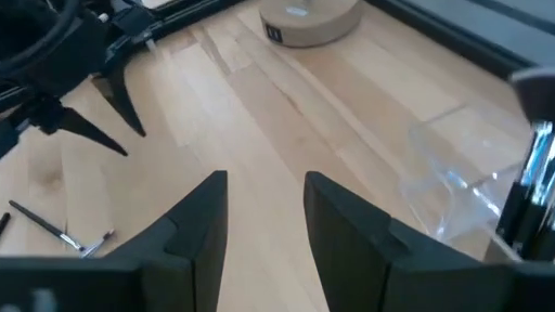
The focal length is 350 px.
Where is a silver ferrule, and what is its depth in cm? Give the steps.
Location: (542, 138)
Endpoints: (528, 184), (545, 121)
Size in the image = √((545 - 528)² + (184 - 121)²) = 65 px
Real size ≈ 3.9 cm
Depth = focal length · real size / size in the image = 350 · 3.9 / 65 = 21.0 cm
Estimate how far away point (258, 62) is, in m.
0.477
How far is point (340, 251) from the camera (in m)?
0.079
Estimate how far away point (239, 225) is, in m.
0.323
